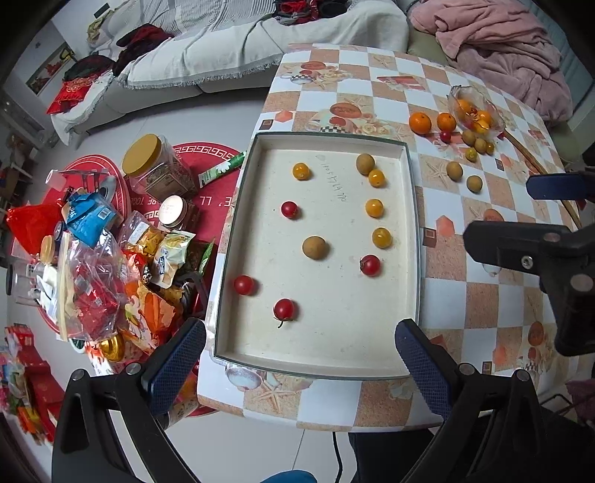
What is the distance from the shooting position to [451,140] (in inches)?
11.82

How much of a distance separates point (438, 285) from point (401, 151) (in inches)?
7.47

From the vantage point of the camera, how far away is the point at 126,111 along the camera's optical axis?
107.6cm

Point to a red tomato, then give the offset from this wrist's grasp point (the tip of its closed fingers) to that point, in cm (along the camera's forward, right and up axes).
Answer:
(284, 309), offset (10.7, -1.6, -2.4)

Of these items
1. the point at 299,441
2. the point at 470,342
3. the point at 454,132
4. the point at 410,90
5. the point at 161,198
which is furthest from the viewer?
the point at 299,441

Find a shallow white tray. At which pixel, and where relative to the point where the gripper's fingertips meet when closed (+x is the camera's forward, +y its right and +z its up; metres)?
(334, 141), offset (0.157, 0.049, 0.190)

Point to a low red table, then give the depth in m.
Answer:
[208, 193], 0.539 m

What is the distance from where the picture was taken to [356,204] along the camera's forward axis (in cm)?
28.0

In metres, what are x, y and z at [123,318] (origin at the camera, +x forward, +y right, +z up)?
(0.377, -0.384, -0.142)

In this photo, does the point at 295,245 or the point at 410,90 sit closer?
the point at 295,245

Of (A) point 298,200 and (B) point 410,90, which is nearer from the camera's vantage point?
(A) point 298,200

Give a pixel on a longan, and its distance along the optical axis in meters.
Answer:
(315, 248), 0.249 meters

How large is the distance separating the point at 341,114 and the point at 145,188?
43.2 centimetres

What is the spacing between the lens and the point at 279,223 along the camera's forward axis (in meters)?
0.283

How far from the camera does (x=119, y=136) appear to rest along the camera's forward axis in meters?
1.225

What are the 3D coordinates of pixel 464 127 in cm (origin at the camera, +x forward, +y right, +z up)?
(29.1, 30.1, 23.0)

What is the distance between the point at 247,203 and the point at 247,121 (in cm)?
101.1

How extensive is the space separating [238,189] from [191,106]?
55.22 inches

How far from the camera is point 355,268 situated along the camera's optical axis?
260 millimetres

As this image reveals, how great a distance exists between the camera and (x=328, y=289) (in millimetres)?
257

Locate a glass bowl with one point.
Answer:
[474,110]

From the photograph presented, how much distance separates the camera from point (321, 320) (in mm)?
250

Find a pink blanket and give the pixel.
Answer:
(513, 51)
